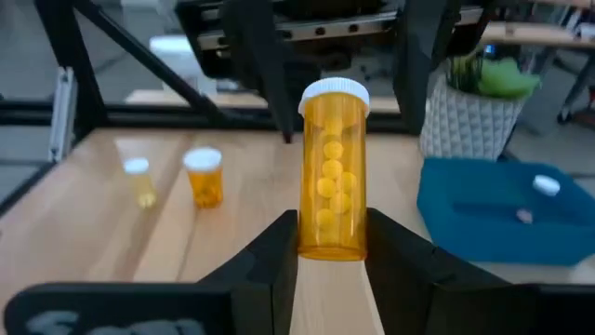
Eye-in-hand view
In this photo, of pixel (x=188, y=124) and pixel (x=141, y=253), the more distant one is pixel (x=188, y=124).
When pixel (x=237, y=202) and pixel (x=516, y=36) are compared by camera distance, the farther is pixel (x=516, y=36).
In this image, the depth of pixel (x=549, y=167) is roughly 15.5 inches.
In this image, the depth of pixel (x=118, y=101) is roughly 23.2 inches.
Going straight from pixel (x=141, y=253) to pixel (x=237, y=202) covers 5.0 inches.
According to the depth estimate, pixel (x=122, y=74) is 116.6 inches from the camera.
